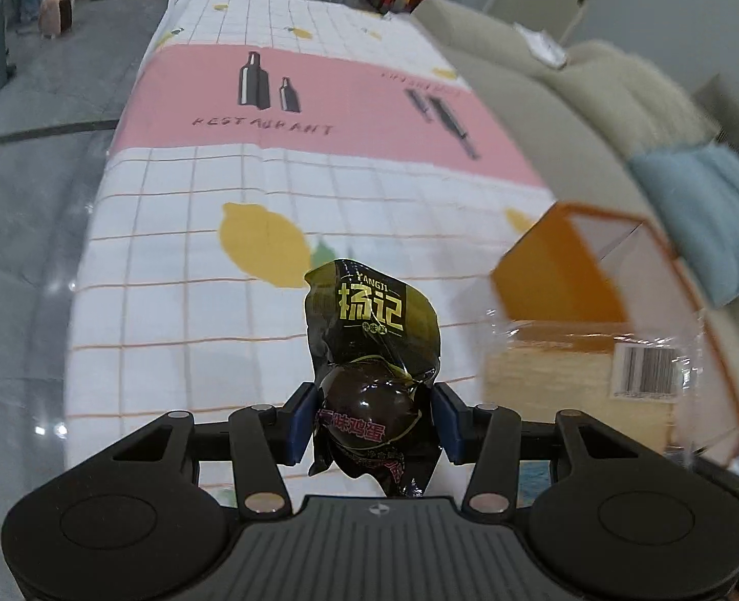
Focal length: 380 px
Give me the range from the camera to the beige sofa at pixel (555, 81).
Looks like 92 centimetres.

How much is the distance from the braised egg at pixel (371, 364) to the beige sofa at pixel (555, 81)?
About 118 centimetres, straight-line.

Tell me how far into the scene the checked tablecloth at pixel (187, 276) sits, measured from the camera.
The checked tablecloth at pixel (187, 276) sits about 27 centimetres away.

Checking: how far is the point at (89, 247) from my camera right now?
Around 25 centimetres.

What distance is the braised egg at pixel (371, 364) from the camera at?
Maybe 13 centimetres.

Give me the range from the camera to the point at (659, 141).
Estimated at 75 centimetres.

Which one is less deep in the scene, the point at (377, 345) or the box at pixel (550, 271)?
The nearer one is the point at (377, 345).

